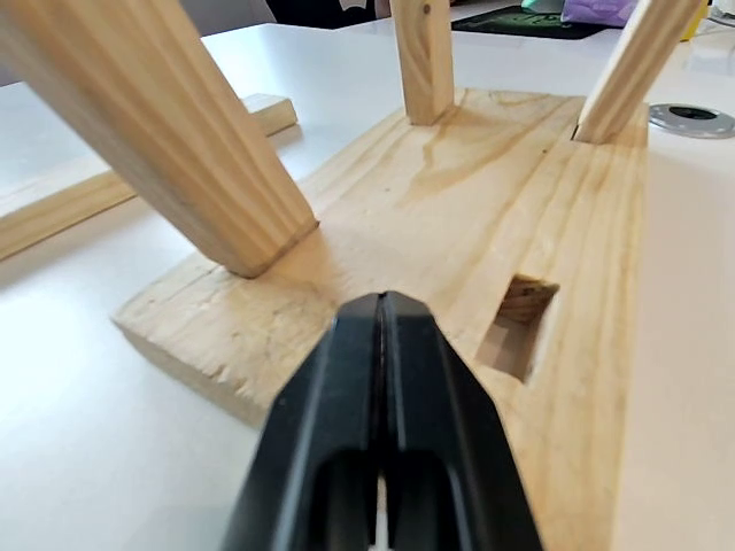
Depth ordering question: the metal grommet at x=689, y=115 in front of the point at x=667, y=22 relative to the camera? True or false? -> False
Compute the depth of the point at x=612, y=320 in camera coordinates. -> Roughly 103 millimeters
What's the depth of the point at x=361, y=293 in this frame? -> Roughly 115 millimeters
Relative to the camera, is the point at x=493, y=129 farther off than the point at x=270, y=193? True or false? -> True
Could you work out the distance between the point at x=612, y=320 and the metal grommet at x=689, y=115? -> Roughly 236 millimeters
Where along the depth axis is the point at x=481, y=299, counting from the camera? -> Roughly 109 millimeters
Find the depth of the point at x=190, y=227. -> Roughly 117 millimeters
